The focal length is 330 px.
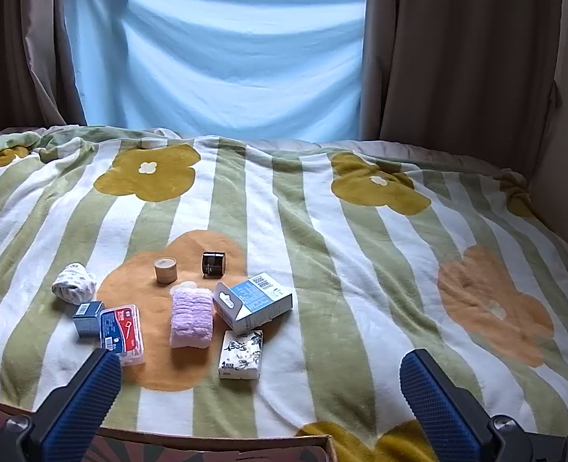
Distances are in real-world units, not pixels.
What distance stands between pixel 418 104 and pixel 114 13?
817 mm

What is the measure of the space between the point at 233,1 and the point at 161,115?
362mm

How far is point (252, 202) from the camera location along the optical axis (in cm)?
49.5

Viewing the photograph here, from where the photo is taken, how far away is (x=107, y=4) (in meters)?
0.643

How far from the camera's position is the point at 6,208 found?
0.402 m

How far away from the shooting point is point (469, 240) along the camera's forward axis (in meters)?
0.471

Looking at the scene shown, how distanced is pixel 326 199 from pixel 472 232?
0.828ft

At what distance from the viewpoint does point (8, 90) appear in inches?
26.18

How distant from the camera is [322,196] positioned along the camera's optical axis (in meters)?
0.524

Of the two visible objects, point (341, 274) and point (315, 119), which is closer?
point (341, 274)

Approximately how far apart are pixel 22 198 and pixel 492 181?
3.037 feet

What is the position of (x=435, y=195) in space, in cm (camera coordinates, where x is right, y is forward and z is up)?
(27.8, 56.1, 6.8)

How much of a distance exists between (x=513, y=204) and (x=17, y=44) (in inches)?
51.52

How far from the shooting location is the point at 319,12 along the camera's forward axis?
27.36 inches

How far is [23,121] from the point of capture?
2.352 ft

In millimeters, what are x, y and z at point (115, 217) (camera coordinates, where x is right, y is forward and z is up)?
(-239, 430, 23)

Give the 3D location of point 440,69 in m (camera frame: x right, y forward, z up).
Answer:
(0.382, 0.667, 0.393)

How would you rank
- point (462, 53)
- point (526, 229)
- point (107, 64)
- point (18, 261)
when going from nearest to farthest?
point (18, 261) → point (526, 229) → point (462, 53) → point (107, 64)

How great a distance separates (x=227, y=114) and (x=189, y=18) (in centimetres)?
28.5

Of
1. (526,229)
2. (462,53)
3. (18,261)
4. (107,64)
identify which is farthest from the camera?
(107,64)

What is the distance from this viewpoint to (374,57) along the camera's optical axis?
68.3 cm

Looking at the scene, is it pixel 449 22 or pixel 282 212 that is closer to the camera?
pixel 282 212

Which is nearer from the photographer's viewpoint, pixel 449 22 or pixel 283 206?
pixel 283 206
